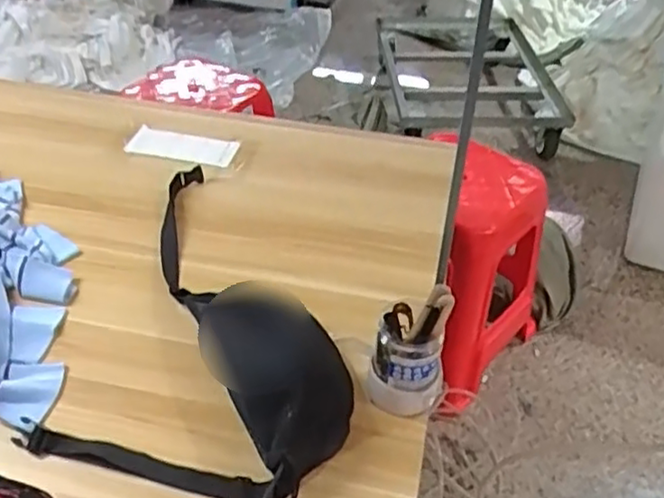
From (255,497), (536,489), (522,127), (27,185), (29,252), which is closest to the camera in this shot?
(255,497)

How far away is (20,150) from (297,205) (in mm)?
470

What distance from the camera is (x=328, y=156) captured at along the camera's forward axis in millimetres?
1116

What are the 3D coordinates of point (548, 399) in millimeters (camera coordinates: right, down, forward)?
(523, 364, 1661)

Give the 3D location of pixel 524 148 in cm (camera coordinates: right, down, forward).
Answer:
(68.2, -35.6, 242.8)

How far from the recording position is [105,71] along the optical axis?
9.016 feet

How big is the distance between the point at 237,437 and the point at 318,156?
50.7 cm

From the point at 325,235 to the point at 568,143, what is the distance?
5.311 ft

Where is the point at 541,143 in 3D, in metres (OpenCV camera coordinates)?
(0.728, -0.365, 2.384)

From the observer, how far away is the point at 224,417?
79.2 cm

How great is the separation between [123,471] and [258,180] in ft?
1.642

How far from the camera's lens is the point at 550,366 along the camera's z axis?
1722mm

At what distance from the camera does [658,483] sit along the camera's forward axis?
1.505m

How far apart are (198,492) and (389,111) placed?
1974 mm

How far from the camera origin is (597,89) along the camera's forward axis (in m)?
2.486

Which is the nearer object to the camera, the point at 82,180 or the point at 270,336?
the point at 270,336

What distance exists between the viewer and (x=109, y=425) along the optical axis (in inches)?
29.72

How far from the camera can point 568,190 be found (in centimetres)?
227.6

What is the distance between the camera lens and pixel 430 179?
109.9cm

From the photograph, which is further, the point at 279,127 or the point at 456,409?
the point at 456,409

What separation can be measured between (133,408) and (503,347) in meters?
1.140

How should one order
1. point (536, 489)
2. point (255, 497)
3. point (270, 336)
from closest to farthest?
point (255, 497) → point (270, 336) → point (536, 489)

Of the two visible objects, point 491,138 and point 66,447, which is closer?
point 66,447
